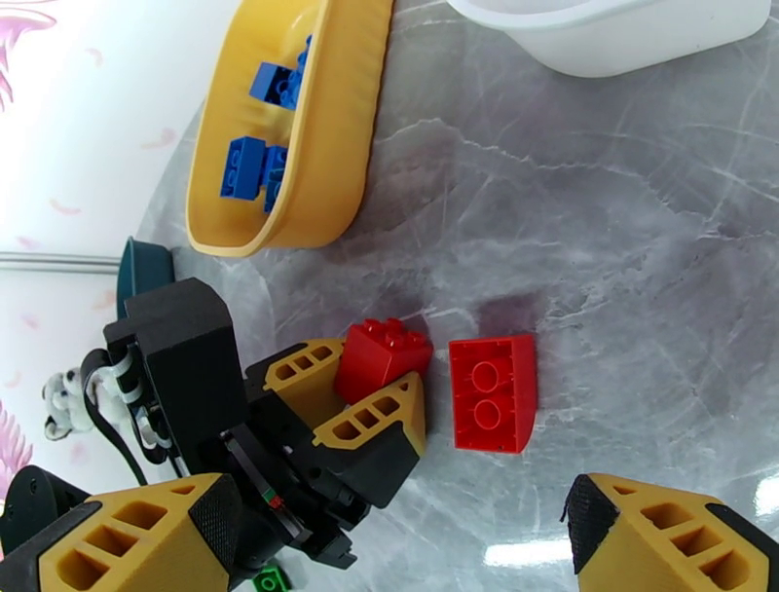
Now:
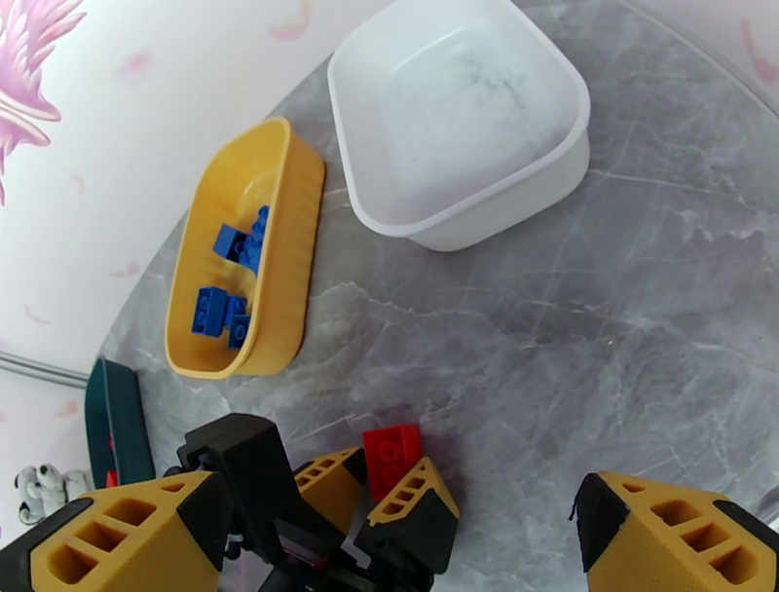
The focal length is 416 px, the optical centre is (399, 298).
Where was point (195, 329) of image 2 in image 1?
[224, 192]
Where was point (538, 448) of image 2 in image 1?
[704, 396]
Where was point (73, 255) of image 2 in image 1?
[97, 134]
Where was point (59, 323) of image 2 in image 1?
[91, 209]
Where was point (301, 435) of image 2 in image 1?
hidden
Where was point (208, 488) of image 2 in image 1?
on the gripper
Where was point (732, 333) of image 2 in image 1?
out of view
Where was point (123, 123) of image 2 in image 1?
out of view
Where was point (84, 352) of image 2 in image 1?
[121, 236]
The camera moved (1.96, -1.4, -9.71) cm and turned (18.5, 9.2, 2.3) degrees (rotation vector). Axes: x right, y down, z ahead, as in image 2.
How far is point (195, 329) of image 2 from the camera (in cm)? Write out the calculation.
In image 1: (224, 192)
Lens distortion: too large to triangulate
Depth by eye ≈ 38.0 cm
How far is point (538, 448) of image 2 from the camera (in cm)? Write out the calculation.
In image 1: (704, 396)
Lens distortion: too large to triangulate
Depth by eye ≈ 21.7 cm
